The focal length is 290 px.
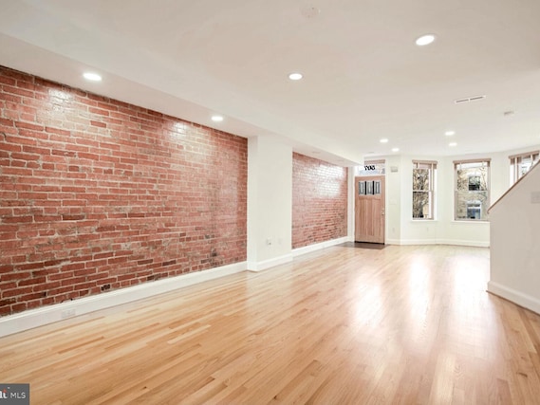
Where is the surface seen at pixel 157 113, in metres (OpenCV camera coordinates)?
(-1.51, -1.19, 3.81)

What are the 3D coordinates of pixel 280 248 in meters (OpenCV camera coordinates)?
(0.20, 0.92, 5.69)

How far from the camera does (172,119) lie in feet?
13.1

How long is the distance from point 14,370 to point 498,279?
5154 mm

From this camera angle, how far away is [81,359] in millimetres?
2182

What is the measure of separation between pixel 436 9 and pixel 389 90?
1609 mm

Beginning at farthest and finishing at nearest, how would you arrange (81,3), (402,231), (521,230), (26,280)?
(402,231) → (521,230) → (26,280) → (81,3)

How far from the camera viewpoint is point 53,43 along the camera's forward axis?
231 cm

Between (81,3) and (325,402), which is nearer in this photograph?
(325,402)

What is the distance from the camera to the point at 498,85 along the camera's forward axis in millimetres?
3638

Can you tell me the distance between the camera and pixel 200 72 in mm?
3356

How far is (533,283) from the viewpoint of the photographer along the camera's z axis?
10.7ft

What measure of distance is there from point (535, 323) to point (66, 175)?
4.98 metres

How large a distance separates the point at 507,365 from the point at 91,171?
416cm

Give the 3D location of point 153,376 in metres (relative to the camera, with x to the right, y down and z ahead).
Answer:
(-0.81, 1.20, 1.98)

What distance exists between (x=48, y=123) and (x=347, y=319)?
3.62 meters

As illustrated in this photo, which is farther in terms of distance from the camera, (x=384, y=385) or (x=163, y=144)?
(x=163, y=144)

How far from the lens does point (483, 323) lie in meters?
2.89

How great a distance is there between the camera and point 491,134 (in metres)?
6.08

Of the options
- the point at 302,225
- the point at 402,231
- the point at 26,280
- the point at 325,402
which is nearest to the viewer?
the point at 325,402

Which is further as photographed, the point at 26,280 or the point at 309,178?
the point at 309,178

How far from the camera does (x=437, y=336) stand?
2.62 metres

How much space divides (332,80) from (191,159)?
2.25m
